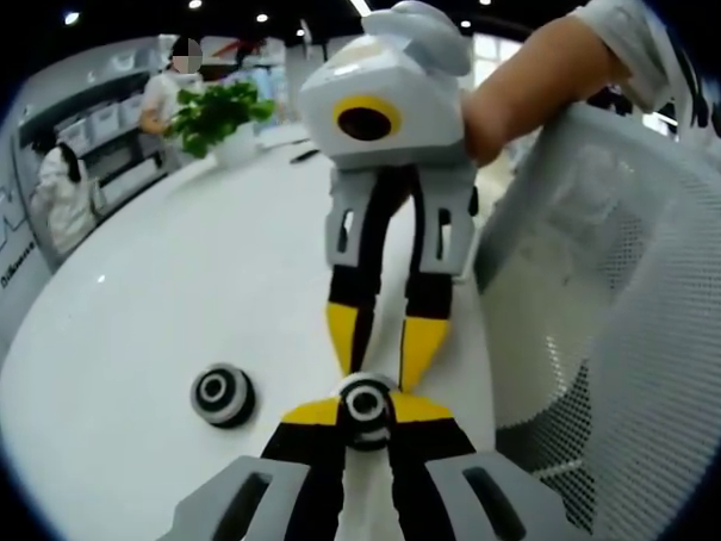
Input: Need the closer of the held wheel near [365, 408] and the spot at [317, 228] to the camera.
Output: The held wheel near [365, 408].
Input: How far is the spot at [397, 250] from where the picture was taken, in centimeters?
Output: 24.7 centimeters.
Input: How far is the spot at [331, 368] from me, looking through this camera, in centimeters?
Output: 15.4 centimeters.
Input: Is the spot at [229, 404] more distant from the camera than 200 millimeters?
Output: No.
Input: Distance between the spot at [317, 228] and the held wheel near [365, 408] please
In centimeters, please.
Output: 22.0 centimeters.
